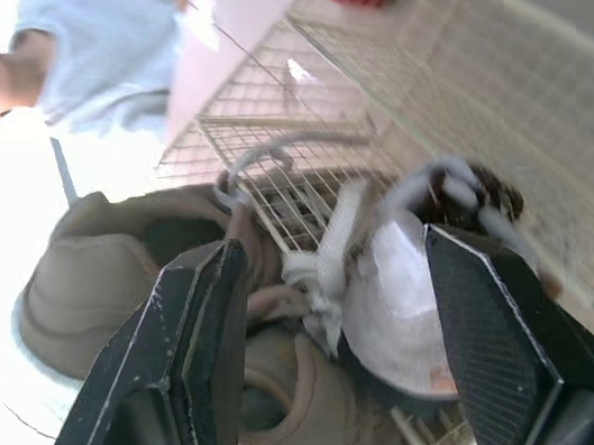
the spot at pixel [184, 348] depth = 0.062 m
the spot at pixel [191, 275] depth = 0.075 m
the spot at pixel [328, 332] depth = 0.176 m
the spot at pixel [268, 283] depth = 0.211 m
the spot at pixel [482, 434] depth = 0.077 m
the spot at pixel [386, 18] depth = 0.374 m
